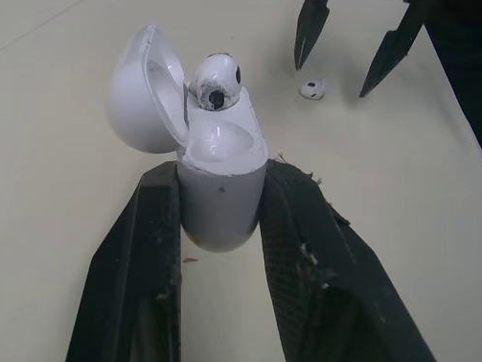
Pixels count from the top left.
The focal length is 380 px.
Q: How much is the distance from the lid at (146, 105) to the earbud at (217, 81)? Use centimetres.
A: 1.7 cm or so.
